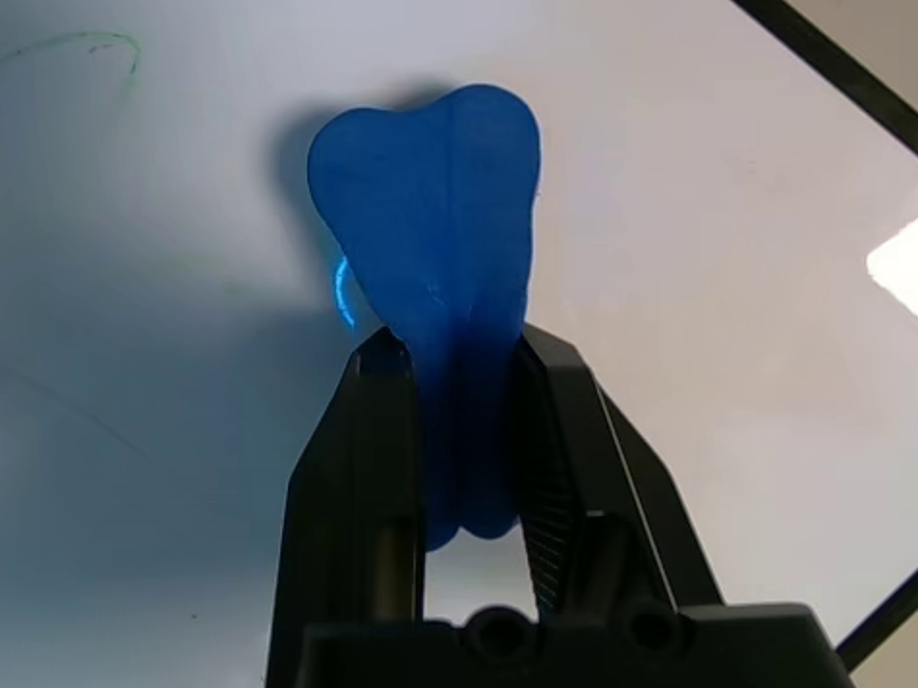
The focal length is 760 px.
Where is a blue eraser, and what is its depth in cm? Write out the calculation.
Pixel: (439, 236)
Edge pixels: (413, 106), (500, 536)
Apparent span = sqrt((500 - 413)^2 + (536 - 106)^2) = 439 px
Real span ≈ 7.3 cm
Depth = focal length * real span / apparent span = 760 * 7.3 / 439 = 12.6 cm
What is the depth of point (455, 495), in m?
0.13
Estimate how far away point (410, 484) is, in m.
0.09
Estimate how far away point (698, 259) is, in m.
0.15
